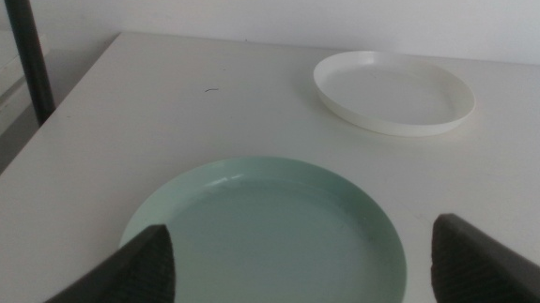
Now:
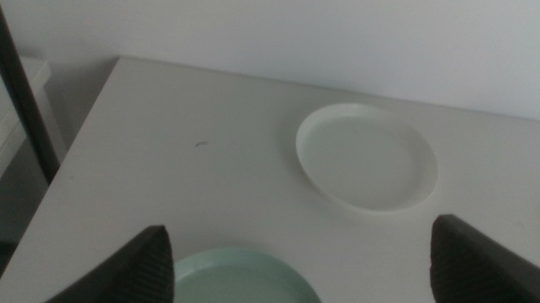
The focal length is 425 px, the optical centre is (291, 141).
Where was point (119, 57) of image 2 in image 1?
[121, 32]
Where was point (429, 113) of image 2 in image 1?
[449, 64]
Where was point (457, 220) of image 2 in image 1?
on the gripper
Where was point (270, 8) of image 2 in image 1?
out of view
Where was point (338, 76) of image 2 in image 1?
[349, 30]
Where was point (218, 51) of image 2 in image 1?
[222, 13]
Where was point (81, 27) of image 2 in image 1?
[81, 0]
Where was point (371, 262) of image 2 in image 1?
[417, 173]
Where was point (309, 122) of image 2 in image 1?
[324, 67]
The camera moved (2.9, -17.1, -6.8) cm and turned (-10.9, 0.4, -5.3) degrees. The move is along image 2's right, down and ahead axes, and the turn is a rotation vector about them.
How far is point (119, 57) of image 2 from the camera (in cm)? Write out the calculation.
Match in image 1: (121, 32)
Lens distortion: small
With the camera's turn undone = (121, 32) rotated by (10.9, -0.4, 5.3) degrees = (120, -77)
Shift in y = -77 - 57 = -134 px
Pixels from centre = -77 - 141 = -218 px
Depth = (focal length * move down - pixels from centre * move ahead) / shift = (425 * (-17.1) - (-218) * (-6.8)) / (-134) = (-7267.5 - 1482.4) / (-134) = -8749.9 / (-134) = 65.3 cm
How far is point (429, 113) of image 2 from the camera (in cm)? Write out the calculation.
Match in image 1: (449, 64)
Lens distortion: small
With the camera's turn undone = (449, 64) rotated by (10.9, -0.4, 5.3) degrees = (464, -7)
Shift in y = -7 - 113 = -120 px
Pixels from centre = -7 - 141 = -148 px
Depth = (focal length * move down - pixels from centre * move ahead) / shift = (425 * (-17.1) - (-148) * (-6.8)) / (-120) = (-7267.5 - 1006.4) / (-120) = -8273.9 / (-120) = 68.9 cm
